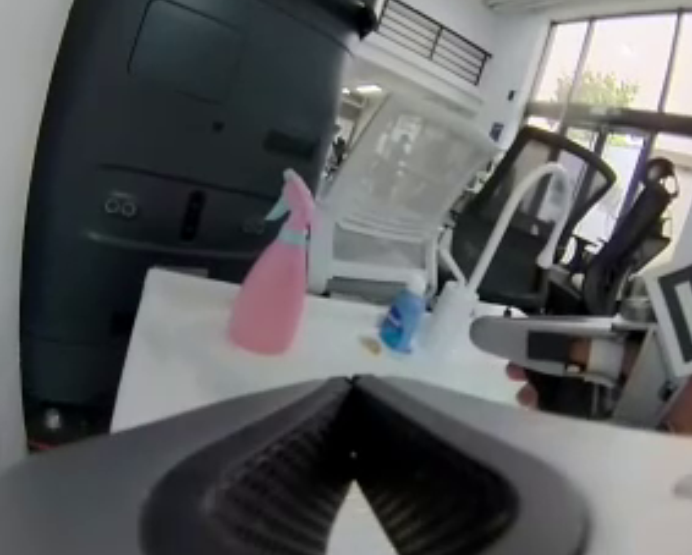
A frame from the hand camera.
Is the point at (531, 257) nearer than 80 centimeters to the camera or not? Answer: no
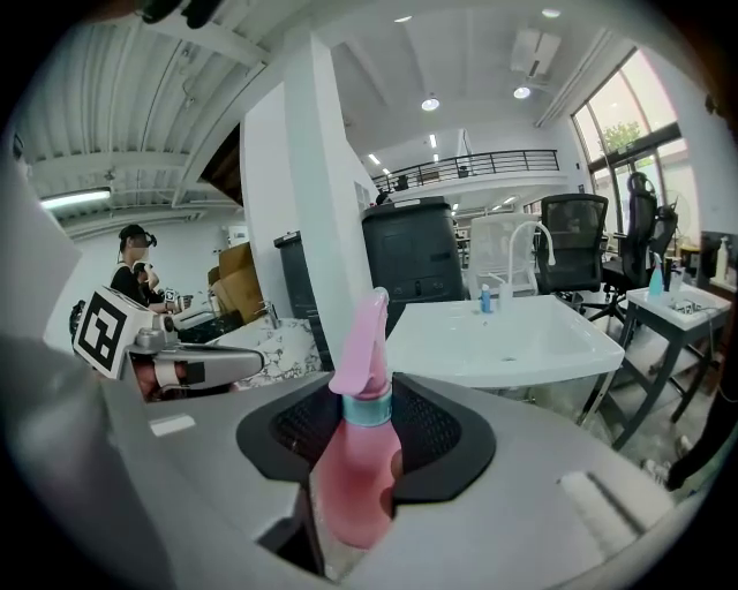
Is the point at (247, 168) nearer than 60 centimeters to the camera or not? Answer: no
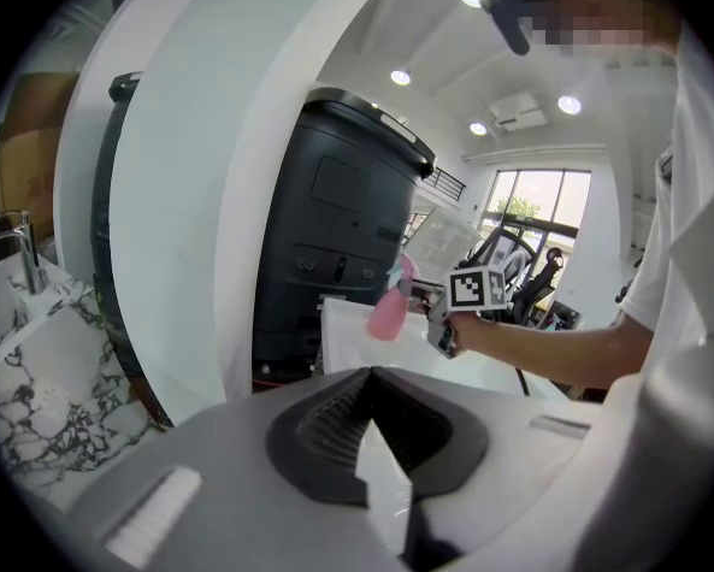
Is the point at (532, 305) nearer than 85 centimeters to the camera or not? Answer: no
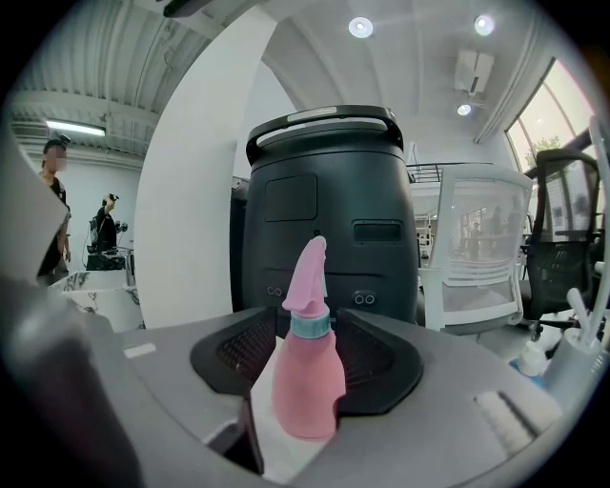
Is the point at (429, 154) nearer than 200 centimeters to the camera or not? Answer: no
